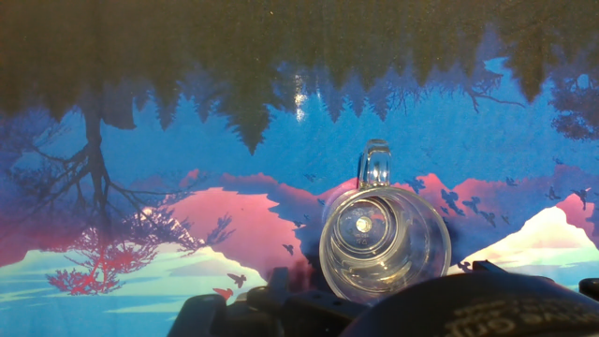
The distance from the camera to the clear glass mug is 42.1 centimetres.
